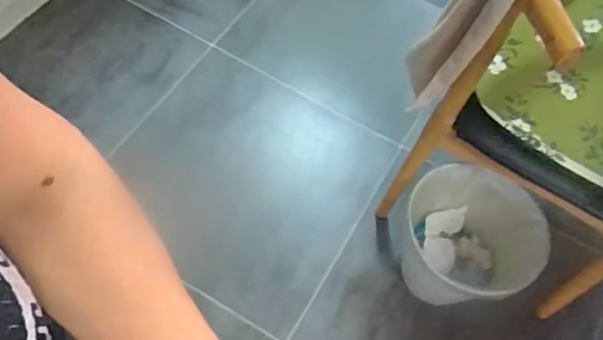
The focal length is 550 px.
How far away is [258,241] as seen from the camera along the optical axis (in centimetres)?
123.2

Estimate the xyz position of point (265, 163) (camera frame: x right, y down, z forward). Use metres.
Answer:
(-0.088, -0.017, 1.352)

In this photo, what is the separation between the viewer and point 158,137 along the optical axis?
138.4 centimetres

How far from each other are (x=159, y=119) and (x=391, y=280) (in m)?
0.71

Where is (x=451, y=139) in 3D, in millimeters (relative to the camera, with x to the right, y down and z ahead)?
(274, -56, 1003)

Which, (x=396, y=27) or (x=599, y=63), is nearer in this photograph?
(x=599, y=63)

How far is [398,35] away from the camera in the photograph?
1.53m

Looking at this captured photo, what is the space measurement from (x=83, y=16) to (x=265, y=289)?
36.62 inches

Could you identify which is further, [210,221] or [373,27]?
[373,27]

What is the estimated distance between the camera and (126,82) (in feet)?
4.75

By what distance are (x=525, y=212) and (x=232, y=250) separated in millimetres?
619

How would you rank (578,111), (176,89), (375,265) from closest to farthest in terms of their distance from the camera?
(578,111), (375,265), (176,89)

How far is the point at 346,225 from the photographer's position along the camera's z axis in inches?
49.43

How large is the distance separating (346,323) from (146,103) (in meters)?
0.75

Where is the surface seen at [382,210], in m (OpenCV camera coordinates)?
(0.187, 0.093, 1.263)

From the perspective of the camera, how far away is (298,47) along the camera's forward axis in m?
1.50

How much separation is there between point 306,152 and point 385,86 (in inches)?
11.13

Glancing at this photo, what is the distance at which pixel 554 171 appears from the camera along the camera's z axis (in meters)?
0.89

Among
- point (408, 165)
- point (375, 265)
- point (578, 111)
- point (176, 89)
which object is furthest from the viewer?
point (176, 89)

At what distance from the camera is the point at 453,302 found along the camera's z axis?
118.2 centimetres

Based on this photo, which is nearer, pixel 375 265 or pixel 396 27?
pixel 375 265

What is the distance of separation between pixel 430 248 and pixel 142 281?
880 mm

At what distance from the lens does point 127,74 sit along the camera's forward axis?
145.7cm
